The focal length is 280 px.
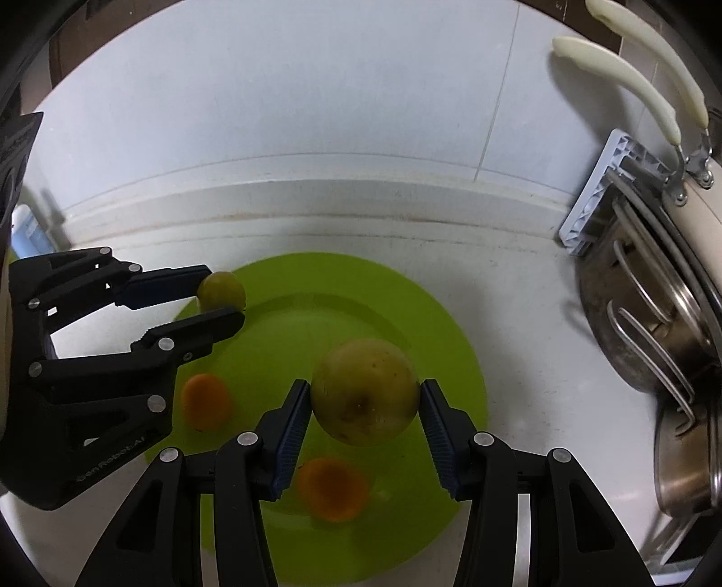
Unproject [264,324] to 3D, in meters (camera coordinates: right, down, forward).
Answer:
(-0.070, 0.010, 0.187)

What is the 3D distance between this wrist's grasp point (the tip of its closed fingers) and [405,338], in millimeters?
60

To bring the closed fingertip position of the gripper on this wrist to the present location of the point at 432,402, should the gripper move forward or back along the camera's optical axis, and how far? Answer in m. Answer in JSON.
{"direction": "back", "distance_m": 0.032}

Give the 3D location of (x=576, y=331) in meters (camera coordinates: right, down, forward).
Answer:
(0.197, 0.020, 0.204)

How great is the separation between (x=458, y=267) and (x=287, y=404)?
193 millimetres

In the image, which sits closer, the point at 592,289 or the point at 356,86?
the point at 356,86

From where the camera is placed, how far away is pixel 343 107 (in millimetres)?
185

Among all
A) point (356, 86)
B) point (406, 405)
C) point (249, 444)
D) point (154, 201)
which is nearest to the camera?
point (249, 444)

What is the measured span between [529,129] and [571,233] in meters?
0.127

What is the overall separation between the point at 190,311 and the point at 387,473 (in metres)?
0.167

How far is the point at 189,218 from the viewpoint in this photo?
0.824 ft

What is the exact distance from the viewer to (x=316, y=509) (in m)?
0.107

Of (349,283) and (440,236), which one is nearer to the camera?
(349,283)

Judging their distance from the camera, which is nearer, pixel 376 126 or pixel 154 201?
pixel 376 126

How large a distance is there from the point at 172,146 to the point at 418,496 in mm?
349

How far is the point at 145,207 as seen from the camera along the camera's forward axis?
0.228 meters

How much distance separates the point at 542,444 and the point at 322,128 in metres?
0.303

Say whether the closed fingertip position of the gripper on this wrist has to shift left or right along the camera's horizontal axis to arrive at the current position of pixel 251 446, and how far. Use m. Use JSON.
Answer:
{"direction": "left", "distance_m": 0.035}

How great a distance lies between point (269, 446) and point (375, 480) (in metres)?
0.087

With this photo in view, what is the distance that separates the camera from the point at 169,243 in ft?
0.786

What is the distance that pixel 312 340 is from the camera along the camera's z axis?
18.3cm

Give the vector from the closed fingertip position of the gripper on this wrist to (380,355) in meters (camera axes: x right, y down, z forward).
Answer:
(0.005, -0.019, -0.022)

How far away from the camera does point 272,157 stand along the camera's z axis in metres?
0.221

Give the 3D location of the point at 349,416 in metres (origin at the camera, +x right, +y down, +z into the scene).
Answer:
(-0.006, 0.038, 0.096)

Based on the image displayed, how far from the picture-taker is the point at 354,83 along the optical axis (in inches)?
6.57

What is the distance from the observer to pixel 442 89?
0.168 meters

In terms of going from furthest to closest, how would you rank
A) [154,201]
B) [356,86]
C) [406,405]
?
1. [154,201]
2. [356,86]
3. [406,405]
